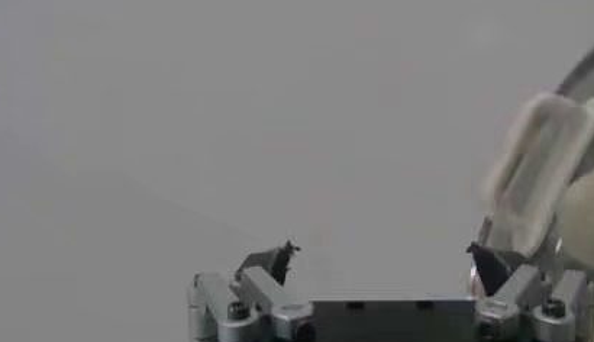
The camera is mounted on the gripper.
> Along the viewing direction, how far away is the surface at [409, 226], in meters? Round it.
Around 0.62 m.
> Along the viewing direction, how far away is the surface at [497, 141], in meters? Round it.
Around 0.62 m.
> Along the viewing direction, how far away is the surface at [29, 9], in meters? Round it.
Around 0.61 m.
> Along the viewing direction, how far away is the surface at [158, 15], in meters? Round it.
Around 0.62 m.
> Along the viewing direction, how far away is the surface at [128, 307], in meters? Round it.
Around 0.63 m.
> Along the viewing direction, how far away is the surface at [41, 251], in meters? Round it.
Around 0.62 m.
